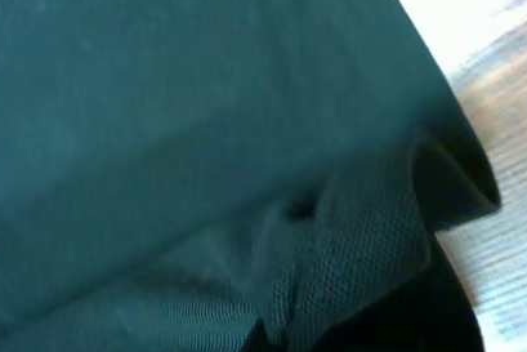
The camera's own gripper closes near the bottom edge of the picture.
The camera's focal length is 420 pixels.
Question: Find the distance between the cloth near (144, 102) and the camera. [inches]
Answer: Roughly 6.3 inches.

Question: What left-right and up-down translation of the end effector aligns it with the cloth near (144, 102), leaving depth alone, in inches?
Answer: Translate 2.2 inches left and 1.3 inches up.

